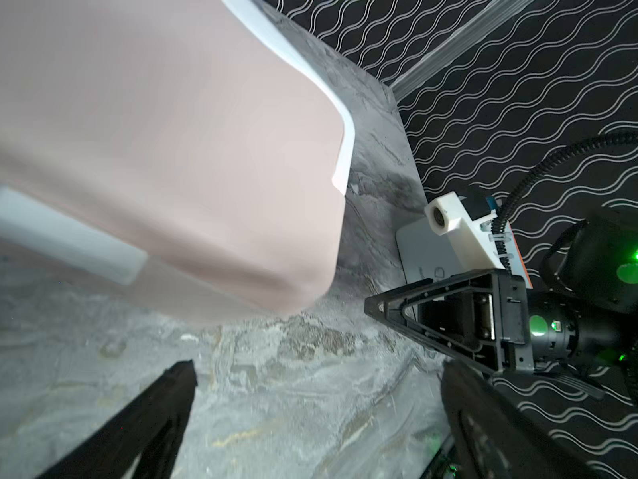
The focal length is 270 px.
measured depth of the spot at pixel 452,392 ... 9.9 centimetres
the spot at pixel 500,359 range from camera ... 19.4 centimetres
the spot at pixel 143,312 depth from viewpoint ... 21.0 centimetres
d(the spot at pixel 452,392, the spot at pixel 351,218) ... 34.4 centimetres
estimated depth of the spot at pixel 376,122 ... 59.6 centimetres
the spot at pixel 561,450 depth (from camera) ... 6.3 centimetres
